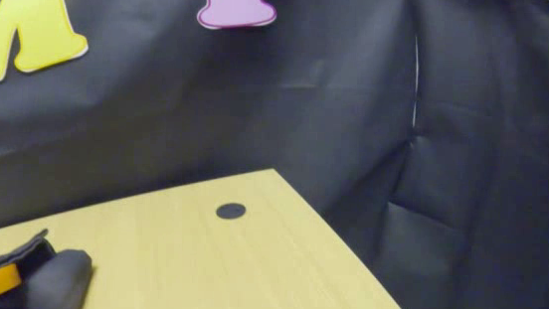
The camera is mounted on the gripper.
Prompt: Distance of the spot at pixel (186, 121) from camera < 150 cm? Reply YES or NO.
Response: YES

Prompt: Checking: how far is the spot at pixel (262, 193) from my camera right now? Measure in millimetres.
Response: 614 mm

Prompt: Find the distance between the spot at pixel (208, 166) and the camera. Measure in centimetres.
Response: 66.2 cm

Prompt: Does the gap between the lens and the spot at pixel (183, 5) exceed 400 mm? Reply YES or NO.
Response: YES

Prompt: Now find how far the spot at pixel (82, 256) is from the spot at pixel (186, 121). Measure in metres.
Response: 0.351 m

